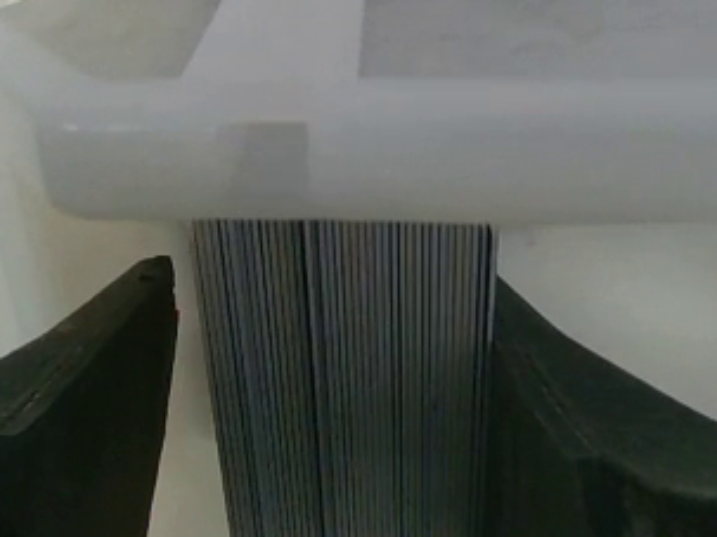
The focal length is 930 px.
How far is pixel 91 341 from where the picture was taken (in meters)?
0.11

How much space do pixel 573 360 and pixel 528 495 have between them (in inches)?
0.68

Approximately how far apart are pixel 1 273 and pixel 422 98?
0.380ft

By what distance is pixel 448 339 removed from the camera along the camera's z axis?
0.377 feet

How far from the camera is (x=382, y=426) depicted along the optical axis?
12.2 centimetres

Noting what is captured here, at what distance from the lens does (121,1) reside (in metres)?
0.13

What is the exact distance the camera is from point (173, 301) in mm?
149

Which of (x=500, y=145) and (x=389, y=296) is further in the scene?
(x=389, y=296)

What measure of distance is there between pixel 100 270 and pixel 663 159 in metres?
0.12

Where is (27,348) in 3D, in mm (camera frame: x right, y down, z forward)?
(-37, 9, 105)

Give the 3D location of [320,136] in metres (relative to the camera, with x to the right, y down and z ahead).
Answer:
(-0.003, -0.012, 0.082)

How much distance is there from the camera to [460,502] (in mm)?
127

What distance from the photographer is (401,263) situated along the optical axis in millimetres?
110

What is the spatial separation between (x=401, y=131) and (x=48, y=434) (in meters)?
0.04

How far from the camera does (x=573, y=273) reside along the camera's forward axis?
0.17 metres

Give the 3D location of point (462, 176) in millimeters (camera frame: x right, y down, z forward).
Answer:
(9, -8, 83)

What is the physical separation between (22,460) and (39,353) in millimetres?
23

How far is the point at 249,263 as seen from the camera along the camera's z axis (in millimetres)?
112

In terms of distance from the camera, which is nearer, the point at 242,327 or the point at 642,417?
the point at 642,417

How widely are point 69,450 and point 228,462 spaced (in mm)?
35
